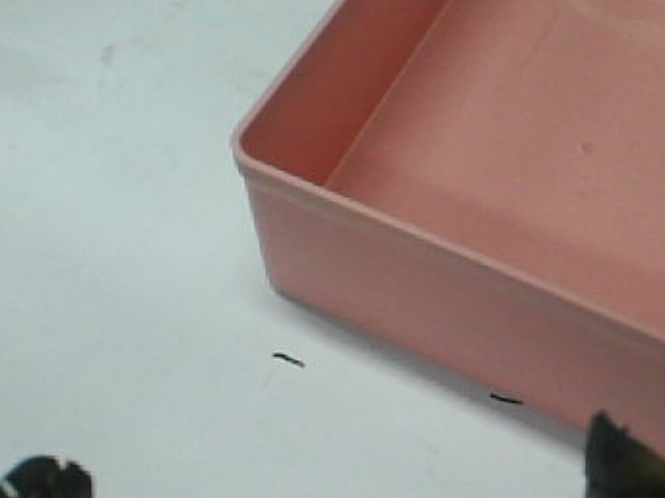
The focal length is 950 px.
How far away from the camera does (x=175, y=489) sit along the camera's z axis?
0.396 m

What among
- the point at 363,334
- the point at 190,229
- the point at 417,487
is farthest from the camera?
the point at 190,229

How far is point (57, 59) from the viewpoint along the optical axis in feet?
1.749

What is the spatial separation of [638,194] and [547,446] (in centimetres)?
14.8

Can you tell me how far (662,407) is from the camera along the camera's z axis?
0.363 m

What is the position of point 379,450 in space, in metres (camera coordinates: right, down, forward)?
(0.020, 0.086, 0.408)

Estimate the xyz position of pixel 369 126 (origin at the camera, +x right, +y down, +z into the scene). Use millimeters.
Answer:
(19, -65, 506)

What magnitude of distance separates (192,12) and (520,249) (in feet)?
0.788

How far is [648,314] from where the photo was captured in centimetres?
44.6

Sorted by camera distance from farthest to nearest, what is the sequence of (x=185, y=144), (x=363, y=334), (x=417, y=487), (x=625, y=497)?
1. (x=185, y=144)
2. (x=363, y=334)
3. (x=417, y=487)
4. (x=625, y=497)

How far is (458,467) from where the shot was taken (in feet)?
1.327

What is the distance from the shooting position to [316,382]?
0.425m

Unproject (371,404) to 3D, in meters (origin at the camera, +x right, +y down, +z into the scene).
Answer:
(0.017, 0.068, 0.420)

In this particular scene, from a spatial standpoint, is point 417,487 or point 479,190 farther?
point 479,190

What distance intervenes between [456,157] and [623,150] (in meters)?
0.087

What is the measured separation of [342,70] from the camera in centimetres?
44.7

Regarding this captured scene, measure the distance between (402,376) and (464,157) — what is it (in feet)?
0.426

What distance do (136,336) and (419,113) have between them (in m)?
0.193

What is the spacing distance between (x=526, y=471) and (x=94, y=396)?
189mm

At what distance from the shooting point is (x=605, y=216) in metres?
0.478

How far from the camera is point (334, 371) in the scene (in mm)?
429

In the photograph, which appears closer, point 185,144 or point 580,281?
point 580,281

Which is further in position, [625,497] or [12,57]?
[12,57]
